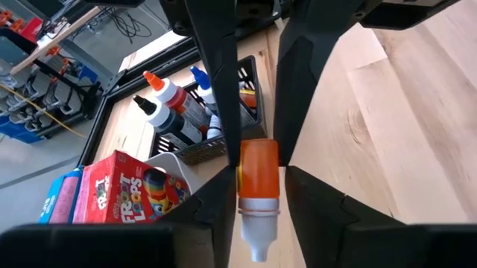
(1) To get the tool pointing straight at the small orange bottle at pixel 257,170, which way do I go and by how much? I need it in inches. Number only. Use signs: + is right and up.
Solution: -0.1, 0.4
